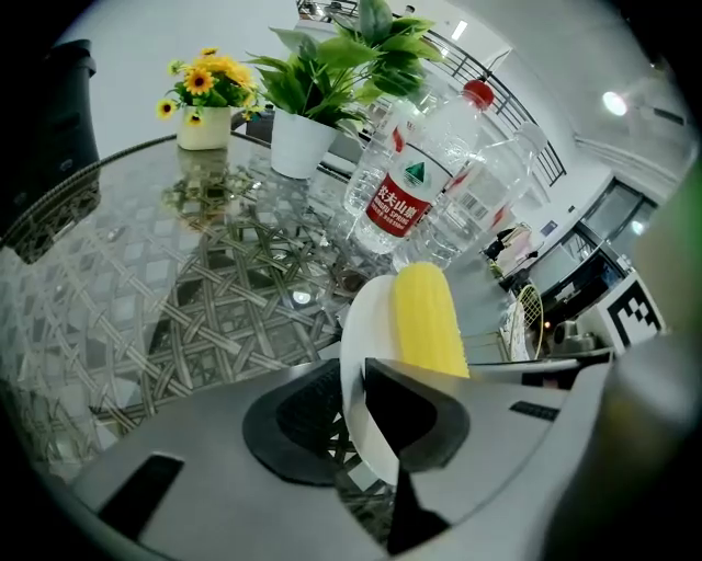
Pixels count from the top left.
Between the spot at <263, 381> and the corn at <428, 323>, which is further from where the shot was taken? corn at <428, 323>
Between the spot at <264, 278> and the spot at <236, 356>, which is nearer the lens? spot at <236, 356>
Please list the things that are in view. In view are a gripper, a white plate, a yellow corn-like object, plastic bottles, a leafy potted plant, a pot of yellow flowers, a glass-topped table, a railing and ceiling lights.
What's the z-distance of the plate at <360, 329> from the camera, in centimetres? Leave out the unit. 11.9
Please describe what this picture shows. The picture shows a gripper holding the edge of a white plate beside a yellow, corn-like object, with plastic bottles and potted plants on a glass-topped table with a woven pattern.
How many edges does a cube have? A cube has twelve edges.
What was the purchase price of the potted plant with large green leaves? The photo does not allow me to tell the price of the plant.
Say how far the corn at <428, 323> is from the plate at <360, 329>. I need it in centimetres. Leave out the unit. 5.6
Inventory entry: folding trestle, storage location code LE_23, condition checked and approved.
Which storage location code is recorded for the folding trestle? The recorded storage location code is LE_23.
